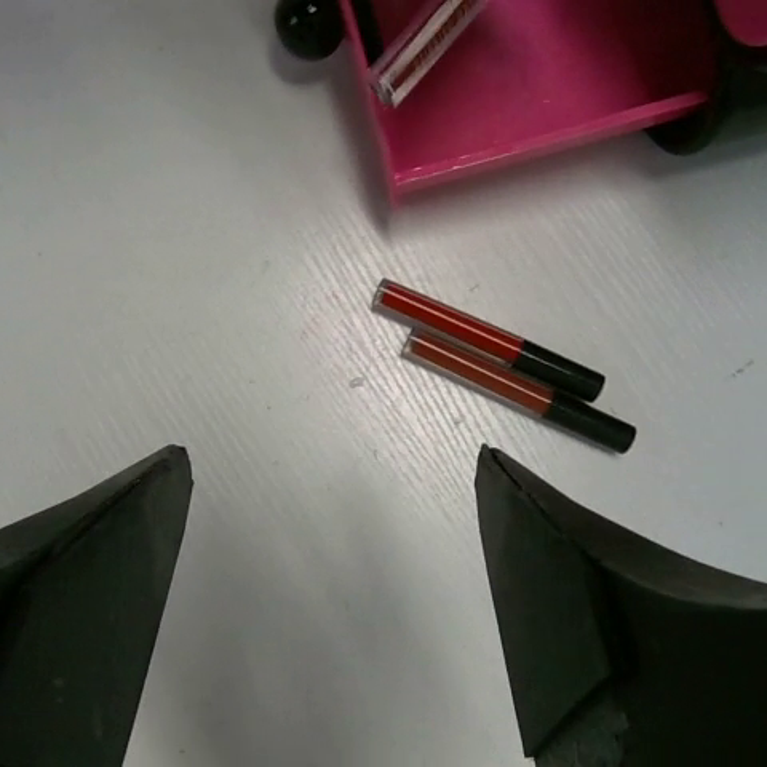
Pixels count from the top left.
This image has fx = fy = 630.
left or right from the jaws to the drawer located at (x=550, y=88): right
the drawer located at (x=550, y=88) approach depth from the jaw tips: 200 millimeters
